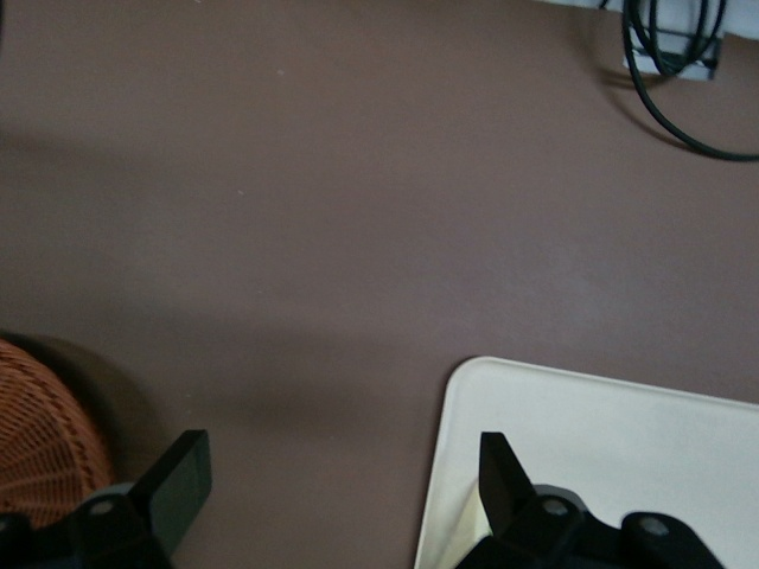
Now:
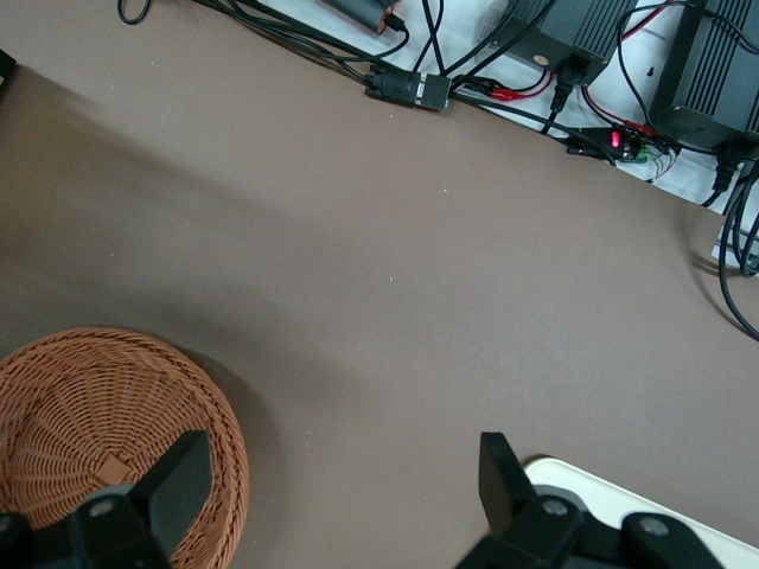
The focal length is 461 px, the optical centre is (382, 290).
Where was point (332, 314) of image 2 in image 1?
[183, 251]
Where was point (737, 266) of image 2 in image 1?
[655, 71]
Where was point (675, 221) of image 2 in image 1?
[569, 36]
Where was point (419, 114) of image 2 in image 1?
out of view
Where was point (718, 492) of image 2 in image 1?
[695, 350]
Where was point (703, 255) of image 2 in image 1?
[613, 68]
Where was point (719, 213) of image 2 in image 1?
[619, 12]
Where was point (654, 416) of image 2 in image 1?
[597, 278]
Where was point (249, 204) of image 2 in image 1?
[57, 147]
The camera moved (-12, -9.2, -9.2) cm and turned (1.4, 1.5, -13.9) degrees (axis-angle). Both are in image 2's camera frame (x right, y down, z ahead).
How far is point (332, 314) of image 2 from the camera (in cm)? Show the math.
Same point in image 1: (183, 251)
Lens distortion: small
Without the rotation = (183, 251) rotated by (-1.4, -1.5, 13.9) degrees = (183, 213)
Shift in x = 183 − 332 = -149 px
Pixels from centre = 183 − 382 = -199 px
Depth = (focal length × move right − pixels from centre × move ahead) / shift = (461 × (-12) − (-199) × (-9.2)) / (-149) = (-5532 − 1830.8) / (-149) = -7362.8 / (-149) = 49.4 cm
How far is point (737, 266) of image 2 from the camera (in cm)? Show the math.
Same point in image 1: (655, 71)
Lens distortion: small
Without the rotation = (655, 71) rotated by (-1.4, -1.5, 13.9) degrees = (678, 156)
Shift in y = 156 − 266 = -110 px
Pixels from centre = 156 − 290 = -134 px
Depth = (focal length × move down − pixels from centre × move ahead) / shift = (461 × (-9.2) − (-134) × (-9.2)) / (-110) = (-4241.2 − 1232.8) / (-110) = -5474 / (-110) = 49.8 cm
